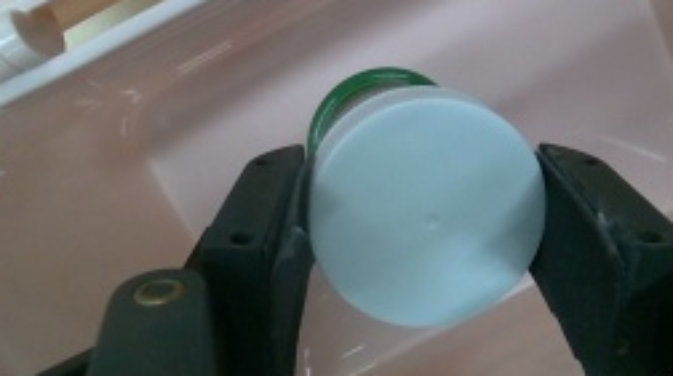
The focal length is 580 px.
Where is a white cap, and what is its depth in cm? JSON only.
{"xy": [428, 206], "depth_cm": 9.4}
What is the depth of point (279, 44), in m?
0.216
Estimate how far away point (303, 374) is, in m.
0.249
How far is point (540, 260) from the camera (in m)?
0.100
